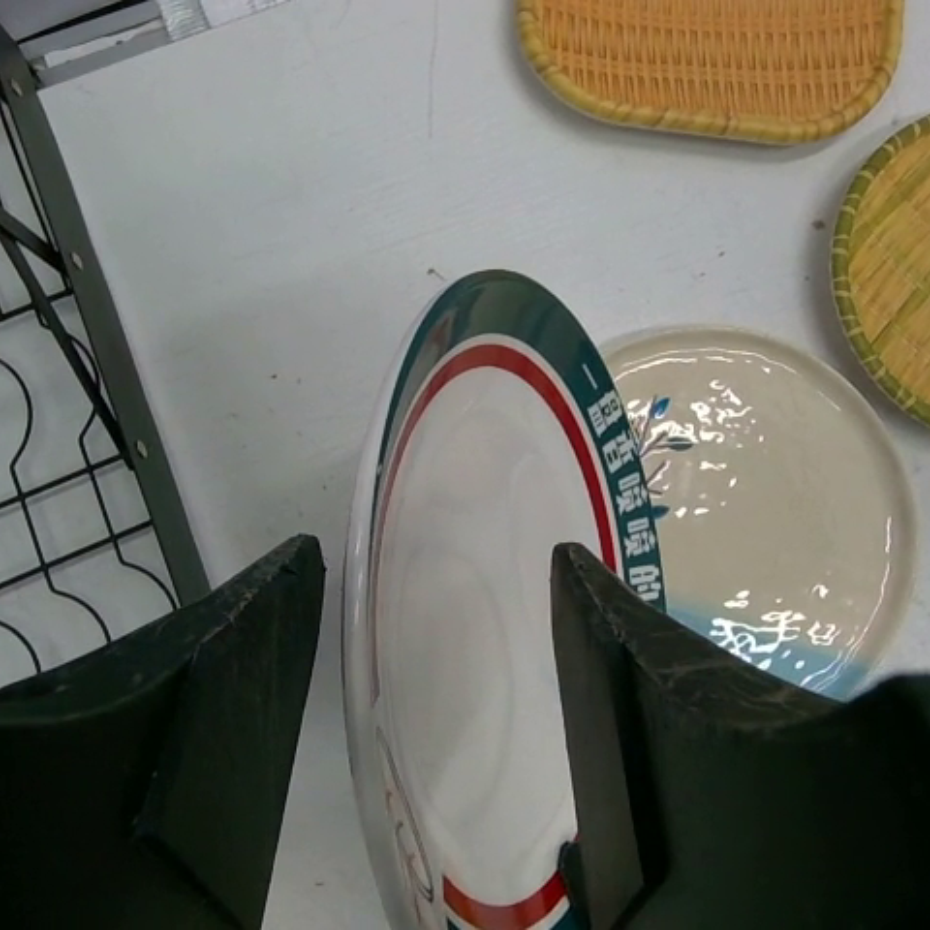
**Question:** Moving forward 80 centimeters along where it's aimed, does the hand stay short of the woven plate seen at (787,72)? Answer yes or no.
**Answer:** no

**Question:** Tell me the gap between the fingertips and the dish rack seen at (24,533). (in centimetres)
**Answer:** 30.4

**Question:** left or right for the woven plate seen at (787,72)
**Answer:** right

